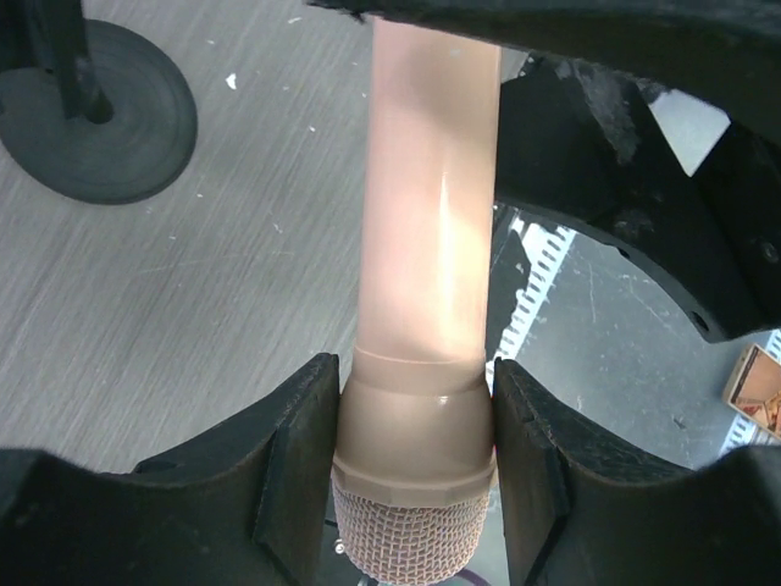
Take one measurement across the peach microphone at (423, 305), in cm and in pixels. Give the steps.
True size: about 3.2 cm
Opposite edges: (359, 299), (486, 311)
Size in pixels = sqrt((486 - 359)^2 + (311 - 299)^2) = 128 px
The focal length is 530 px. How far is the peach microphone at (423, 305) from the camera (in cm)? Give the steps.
Distance = focal length * true size / size in pixels = 530 * 3.2 / 128 = 13.2 cm
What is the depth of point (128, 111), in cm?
32.6
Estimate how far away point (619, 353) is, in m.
0.55
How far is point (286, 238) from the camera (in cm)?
39.5
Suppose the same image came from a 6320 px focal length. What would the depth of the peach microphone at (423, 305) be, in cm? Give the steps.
Distance = focal length * true size / size in pixels = 6320 * 3.2 / 128 = 158.0 cm
